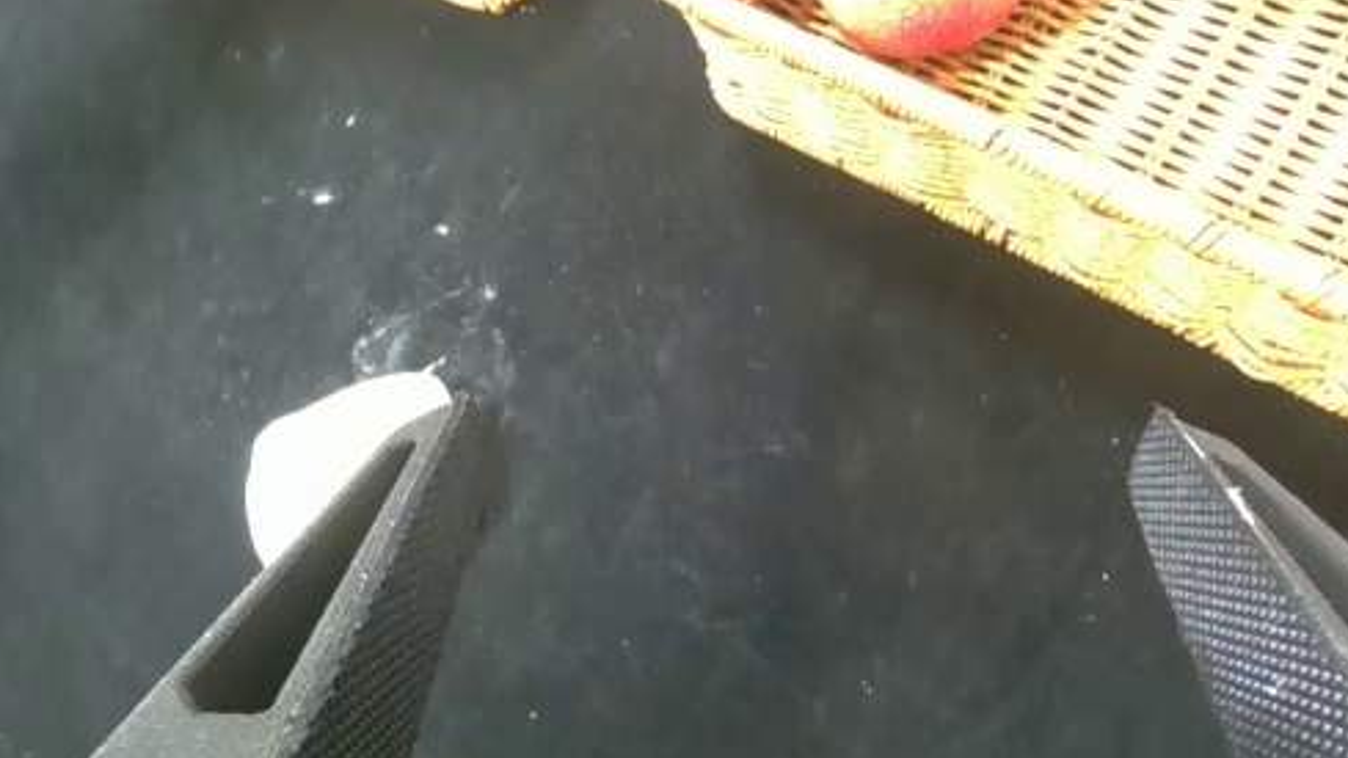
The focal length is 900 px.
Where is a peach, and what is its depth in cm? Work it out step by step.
Position in the image: (908, 17)
Edge pixels: (833, 17), (1007, 17)
Apparent size = 1007 - 833 = 174 px
Real size: about 5.2 cm
Depth = focal length * real size / apparent size = 900 * 5.2 / 174 = 26.9 cm
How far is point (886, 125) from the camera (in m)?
0.257
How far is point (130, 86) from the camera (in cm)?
43.0
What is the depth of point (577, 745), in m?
0.299
